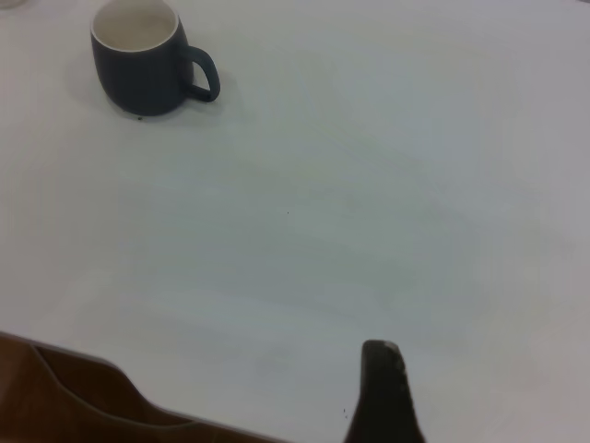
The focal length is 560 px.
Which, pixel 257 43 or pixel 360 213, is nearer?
pixel 360 213

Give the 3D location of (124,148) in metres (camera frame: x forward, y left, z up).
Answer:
(0.556, 0.163, 0.077)

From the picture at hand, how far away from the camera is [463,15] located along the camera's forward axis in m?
0.666

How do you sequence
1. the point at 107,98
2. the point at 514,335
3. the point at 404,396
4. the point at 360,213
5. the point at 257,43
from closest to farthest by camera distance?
the point at 404,396
the point at 514,335
the point at 360,213
the point at 107,98
the point at 257,43

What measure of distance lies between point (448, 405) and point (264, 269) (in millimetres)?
188

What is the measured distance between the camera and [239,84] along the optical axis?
23.68 inches

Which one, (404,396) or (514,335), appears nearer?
(404,396)

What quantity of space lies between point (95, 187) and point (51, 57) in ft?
0.587

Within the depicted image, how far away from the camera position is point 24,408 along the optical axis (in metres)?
1.015

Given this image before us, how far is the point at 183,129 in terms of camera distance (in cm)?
57.0

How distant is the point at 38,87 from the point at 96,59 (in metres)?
0.098

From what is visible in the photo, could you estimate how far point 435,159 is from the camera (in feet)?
1.852

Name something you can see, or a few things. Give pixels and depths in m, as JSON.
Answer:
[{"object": "grey cup", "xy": [143, 65], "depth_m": 0.512}]

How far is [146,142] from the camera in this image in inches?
22.04

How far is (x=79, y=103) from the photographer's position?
1.902 ft

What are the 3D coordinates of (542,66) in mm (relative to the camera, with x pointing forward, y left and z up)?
(631, -282, 178)

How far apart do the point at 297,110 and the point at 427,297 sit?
23.6cm

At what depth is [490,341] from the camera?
1.558ft
